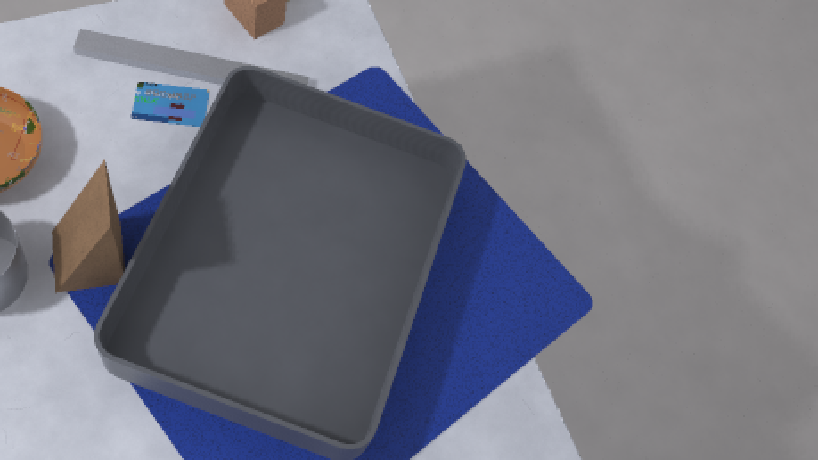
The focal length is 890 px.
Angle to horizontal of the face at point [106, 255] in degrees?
about 90°
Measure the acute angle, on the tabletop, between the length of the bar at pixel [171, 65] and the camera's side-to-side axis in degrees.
about 8°
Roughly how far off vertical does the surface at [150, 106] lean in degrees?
about 90°
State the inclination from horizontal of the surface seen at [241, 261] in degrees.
about 0°
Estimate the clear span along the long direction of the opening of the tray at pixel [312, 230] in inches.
about 15 inches
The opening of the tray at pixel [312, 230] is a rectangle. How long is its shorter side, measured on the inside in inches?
about 11 inches
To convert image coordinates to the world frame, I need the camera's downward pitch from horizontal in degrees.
about 62°
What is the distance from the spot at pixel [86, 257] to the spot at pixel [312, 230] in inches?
about 10 inches
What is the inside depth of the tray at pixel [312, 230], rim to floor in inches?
about 2 inches
